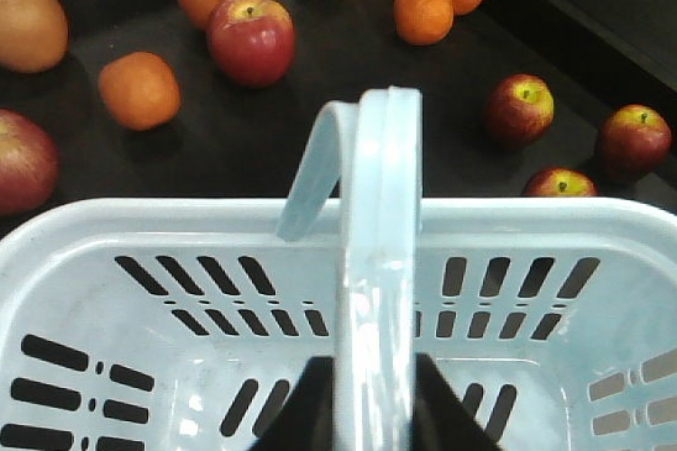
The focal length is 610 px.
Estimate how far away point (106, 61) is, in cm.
68.4
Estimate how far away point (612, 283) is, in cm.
24.5
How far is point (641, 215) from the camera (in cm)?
21.5
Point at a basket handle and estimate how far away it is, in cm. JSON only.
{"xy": [367, 142], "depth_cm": 11.4}
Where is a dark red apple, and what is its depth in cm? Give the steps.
Pixel: (634, 139)
Edge pixels: (610, 116), (652, 169)
Apparent span = √((652 − 610)² + (169 − 116)²) = 68 px
Actual span ≈ 7.0 cm
Distance from the camera = focal length × actual span / apparent span = 610 × 7.0 / 68 = 62.8 cm
